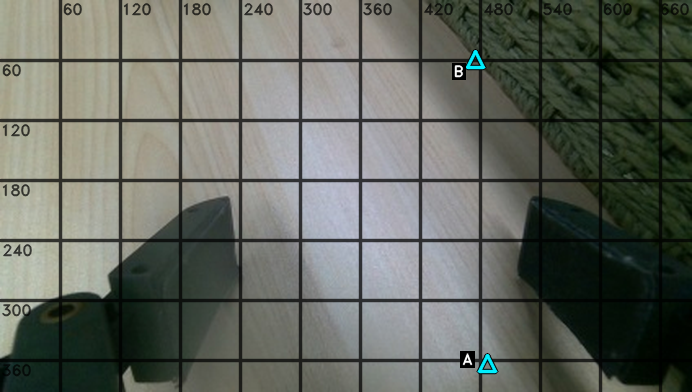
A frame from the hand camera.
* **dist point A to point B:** 112 millimeters.
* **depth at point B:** 142 millimeters.
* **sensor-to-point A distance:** 89 millimeters.
